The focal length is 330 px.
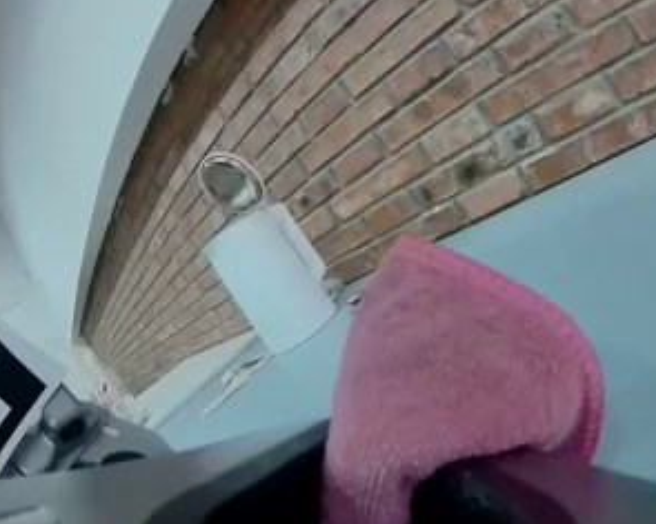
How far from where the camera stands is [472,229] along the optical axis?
503 millimetres

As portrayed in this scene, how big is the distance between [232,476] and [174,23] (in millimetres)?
788

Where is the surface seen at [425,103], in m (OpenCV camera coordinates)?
(0.150, -0.253, 0.486)

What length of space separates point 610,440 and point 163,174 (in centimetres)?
112.6

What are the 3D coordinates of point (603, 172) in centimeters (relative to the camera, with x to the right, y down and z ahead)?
(35.3, -11.8, 34.2)

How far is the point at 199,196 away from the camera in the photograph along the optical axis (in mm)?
918

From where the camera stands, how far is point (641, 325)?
0.129 meters

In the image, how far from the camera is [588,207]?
11.41 inches

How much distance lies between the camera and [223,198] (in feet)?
2.033

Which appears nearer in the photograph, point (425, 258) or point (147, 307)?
point (425, 258)

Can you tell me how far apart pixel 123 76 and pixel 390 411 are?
91.6cm

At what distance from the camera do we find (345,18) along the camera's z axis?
0.494m

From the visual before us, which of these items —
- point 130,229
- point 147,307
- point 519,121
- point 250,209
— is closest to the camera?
point 519,121

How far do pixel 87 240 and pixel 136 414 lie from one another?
88.3 cm

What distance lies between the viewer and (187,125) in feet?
2.705

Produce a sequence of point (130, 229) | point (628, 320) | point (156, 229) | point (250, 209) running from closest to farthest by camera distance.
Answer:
point (628, 320), point (250, 209), point (156, 229), point (130, 229)

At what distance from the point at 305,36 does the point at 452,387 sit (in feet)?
2.129

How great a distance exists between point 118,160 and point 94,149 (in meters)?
0.085

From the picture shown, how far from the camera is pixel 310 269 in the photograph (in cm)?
58.3

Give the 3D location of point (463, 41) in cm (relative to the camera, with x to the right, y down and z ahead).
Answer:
(19.1, -32.6, 41.2)

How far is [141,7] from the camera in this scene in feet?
1.845

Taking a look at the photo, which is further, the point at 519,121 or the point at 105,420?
the point at 519,121
